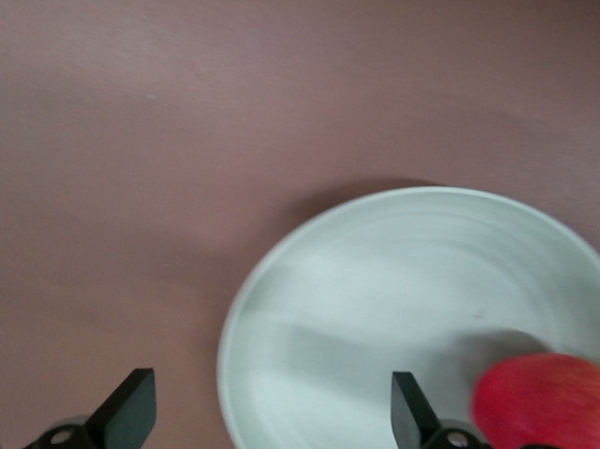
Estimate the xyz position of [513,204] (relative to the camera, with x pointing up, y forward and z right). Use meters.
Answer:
(0.010, 0.194, 0.104)

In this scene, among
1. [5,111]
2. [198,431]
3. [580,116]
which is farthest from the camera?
[198,431]

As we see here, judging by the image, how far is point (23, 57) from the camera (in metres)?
0.228

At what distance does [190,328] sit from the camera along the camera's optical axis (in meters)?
0.250

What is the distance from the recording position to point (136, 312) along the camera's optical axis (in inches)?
9.90

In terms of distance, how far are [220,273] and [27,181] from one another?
0.129m

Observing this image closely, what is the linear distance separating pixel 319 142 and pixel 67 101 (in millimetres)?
146

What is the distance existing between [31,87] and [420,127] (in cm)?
22.1

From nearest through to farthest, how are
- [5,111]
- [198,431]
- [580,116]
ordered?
[580,116] < [5,111] < [198,431]

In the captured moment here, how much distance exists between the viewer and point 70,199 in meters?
0.241

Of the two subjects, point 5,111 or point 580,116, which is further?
point 5,111

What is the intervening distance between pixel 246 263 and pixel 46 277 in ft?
0.426

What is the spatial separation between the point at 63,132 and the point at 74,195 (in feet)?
0.119

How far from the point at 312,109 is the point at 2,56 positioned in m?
0.179

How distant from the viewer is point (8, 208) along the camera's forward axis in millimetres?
246

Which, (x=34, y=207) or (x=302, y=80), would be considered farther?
(x=34, y=207)

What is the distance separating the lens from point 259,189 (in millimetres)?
230

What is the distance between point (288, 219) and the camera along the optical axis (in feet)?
0.760

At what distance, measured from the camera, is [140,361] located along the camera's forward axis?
258 millimetres

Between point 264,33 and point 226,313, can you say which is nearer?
point 264,33

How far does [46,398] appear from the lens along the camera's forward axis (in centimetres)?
26.9

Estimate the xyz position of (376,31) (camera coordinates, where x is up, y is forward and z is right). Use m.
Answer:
(0.101, 0.211, 0.040)

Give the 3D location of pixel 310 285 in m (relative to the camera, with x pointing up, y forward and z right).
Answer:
(-0.035, 0.230, 0.006)
